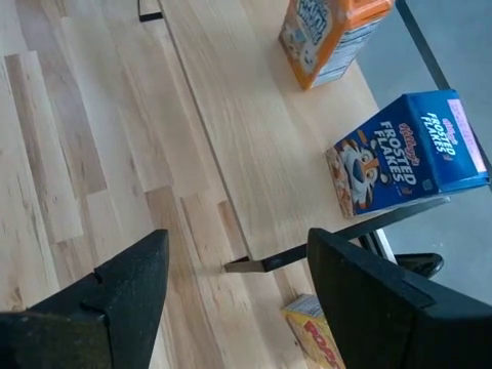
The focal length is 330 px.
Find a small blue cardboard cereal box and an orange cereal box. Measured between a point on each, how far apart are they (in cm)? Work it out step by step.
Small blue cardboard cereal box: pixel (406, 159), depth ≈ 24.0 cm
Orange cereal box: pixel (303, 313), depth ≈ 38.1 cm
Difference across the image ≈ 16.9 cm
Depth difference = 38.1 − 24.0 = 14.1 cm
Distance = √(difference across the image² + depth difference²) = √(16.9² + 14.1²) = 22.0 cm
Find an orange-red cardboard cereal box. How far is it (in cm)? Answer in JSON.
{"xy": [329, 26], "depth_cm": 28.4}
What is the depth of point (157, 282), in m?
0.090
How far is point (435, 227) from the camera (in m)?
1.479
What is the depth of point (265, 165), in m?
0.332
